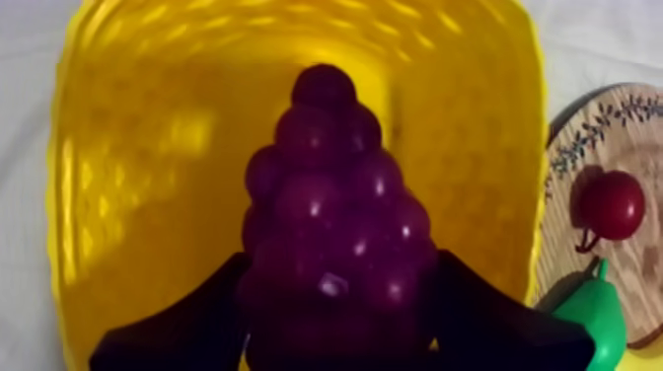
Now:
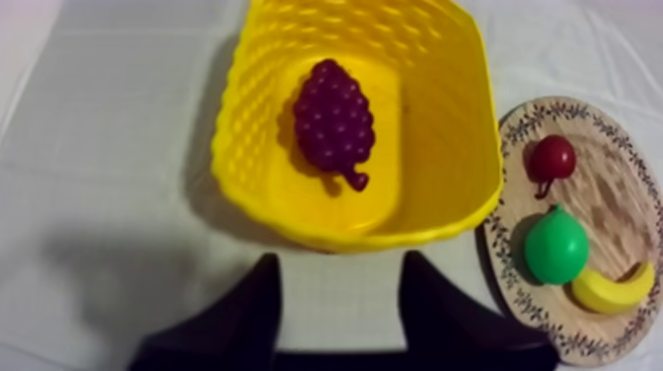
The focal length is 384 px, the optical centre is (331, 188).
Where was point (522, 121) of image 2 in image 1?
[579, 136]
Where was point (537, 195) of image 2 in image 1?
[579, 248]
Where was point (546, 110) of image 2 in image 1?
[614, 110]
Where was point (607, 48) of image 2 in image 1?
out of view
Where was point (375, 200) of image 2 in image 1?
hidden
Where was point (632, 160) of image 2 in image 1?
out of view
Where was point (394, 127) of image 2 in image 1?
hidden
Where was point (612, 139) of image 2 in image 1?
out of view
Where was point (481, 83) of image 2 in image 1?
[529, 182]
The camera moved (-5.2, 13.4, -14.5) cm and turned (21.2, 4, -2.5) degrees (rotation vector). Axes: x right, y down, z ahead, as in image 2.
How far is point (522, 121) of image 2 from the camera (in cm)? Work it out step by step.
Match in image 1: (579, 136)
Lens distortion: too large to triangulate
Depth ≈ 38.8 cm
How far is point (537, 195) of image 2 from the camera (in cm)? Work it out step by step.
Match in image 1: (579, 248)
Lens distortion: too large to triangulate
Depth ≈ 36.7 cm
